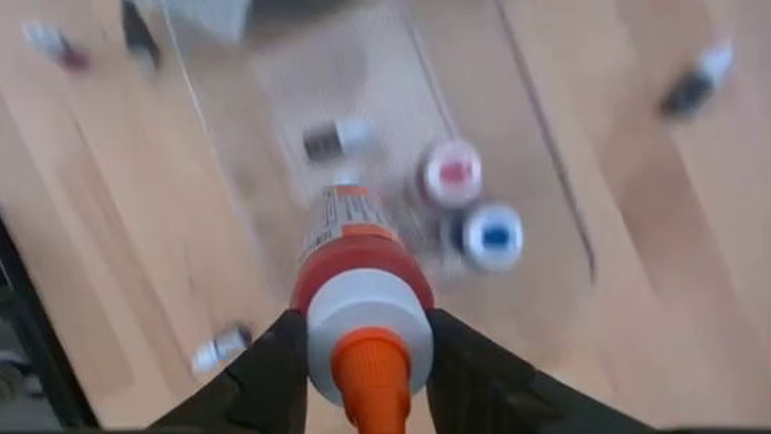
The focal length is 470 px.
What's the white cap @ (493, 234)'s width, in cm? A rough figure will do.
Roughly 3cm
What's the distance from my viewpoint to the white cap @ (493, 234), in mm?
Roughly 233mm
